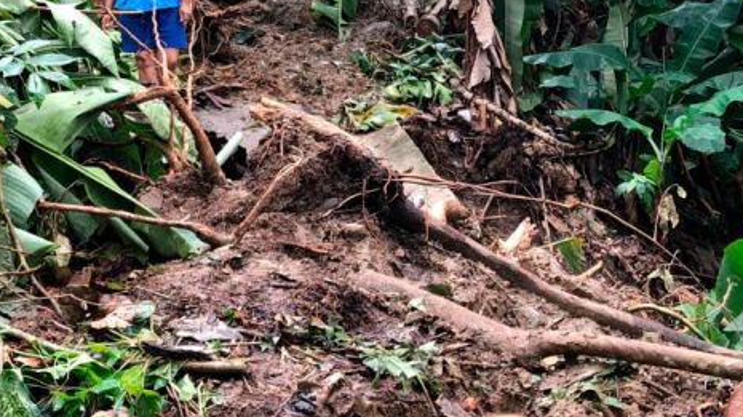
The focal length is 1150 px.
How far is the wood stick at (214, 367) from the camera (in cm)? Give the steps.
Opposite edges: (179, 369), (249, 369)
Actual size ≈ 24.4 cm
Size in the image = 249 - 179 = 70 px
Depth = focal length · actual size / size in the image = 1150 · 24.4 / 70 = 400.9 cm
